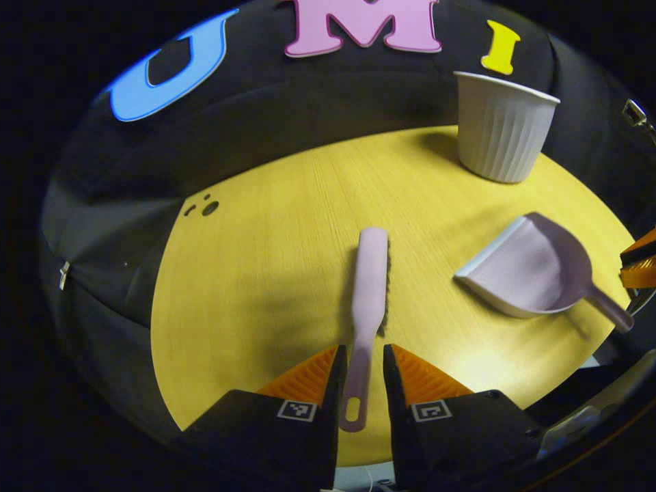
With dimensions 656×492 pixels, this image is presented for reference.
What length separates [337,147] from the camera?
398mm

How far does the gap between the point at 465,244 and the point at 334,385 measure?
0.221m

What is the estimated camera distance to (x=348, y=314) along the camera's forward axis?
20.6 centimetres

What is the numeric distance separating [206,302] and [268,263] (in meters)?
0.111

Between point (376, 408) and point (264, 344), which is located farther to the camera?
point (264, 344)

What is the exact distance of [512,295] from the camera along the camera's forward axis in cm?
16.1

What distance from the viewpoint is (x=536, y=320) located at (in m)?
0.138

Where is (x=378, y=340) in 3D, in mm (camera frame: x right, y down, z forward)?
(45, 100, 181)

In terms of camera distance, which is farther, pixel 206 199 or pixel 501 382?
pixel 206 199

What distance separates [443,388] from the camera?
0.232 feet

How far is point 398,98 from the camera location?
0.303m

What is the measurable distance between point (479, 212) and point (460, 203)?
3.0 centimetres

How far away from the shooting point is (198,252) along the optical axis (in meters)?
0.315

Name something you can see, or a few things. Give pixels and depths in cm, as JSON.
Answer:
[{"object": "yellow table", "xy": [252, 301], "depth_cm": 24.8}, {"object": "dustpan", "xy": [529, 270], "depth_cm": 16.7}, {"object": "pale lilac broom", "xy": [371, 287], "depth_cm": 16.4}]

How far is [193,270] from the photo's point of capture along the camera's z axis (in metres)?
0.296

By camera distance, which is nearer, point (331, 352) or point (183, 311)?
point (331, 352)

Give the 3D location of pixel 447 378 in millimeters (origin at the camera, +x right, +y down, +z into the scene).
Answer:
(57, 77, 78)

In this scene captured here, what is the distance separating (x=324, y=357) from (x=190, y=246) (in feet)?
1.081
